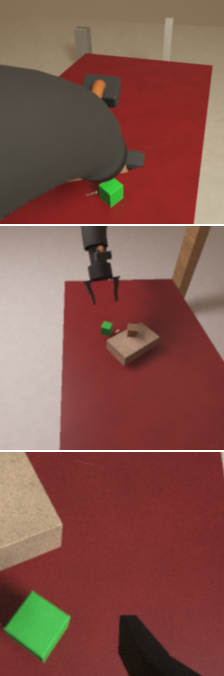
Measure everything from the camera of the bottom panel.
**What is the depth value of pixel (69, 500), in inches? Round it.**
12

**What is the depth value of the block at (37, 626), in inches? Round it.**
8

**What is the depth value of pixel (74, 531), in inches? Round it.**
11

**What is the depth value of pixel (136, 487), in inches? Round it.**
12

